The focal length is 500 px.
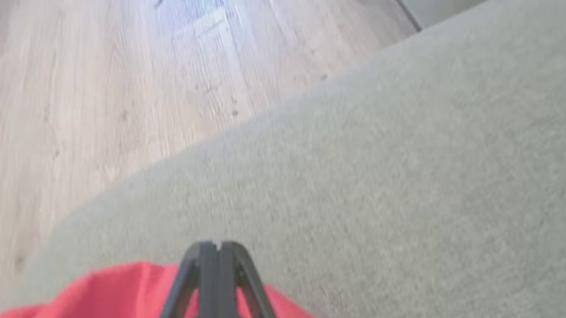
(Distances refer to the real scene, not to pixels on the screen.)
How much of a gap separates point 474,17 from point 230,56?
71.0cm

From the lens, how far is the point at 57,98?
1124mm

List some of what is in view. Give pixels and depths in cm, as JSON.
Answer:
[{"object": "wooden floor", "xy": [20, 32], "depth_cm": 141.0}]

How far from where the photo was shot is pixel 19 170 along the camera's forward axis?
1.012m

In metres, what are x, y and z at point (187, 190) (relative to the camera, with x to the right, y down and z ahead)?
(-0.058, 0.019, 0.302)

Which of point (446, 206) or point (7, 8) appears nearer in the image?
point (446, 206)

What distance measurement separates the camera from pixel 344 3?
0.962m

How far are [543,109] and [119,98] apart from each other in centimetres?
92.3

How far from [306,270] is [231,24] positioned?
0.887 meters

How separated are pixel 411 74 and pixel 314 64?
1.973 feet

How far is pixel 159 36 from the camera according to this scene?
1123 mm

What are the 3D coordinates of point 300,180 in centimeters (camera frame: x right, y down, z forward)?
(0.9, 1.2, 27.0)

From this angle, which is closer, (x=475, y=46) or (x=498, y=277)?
(x=498, y=277)

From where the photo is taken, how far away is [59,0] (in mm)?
1437

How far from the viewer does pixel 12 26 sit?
1.457 metres

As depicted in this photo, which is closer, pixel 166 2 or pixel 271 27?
pixel 271 27

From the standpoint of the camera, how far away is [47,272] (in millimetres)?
306

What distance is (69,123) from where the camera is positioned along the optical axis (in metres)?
1.049
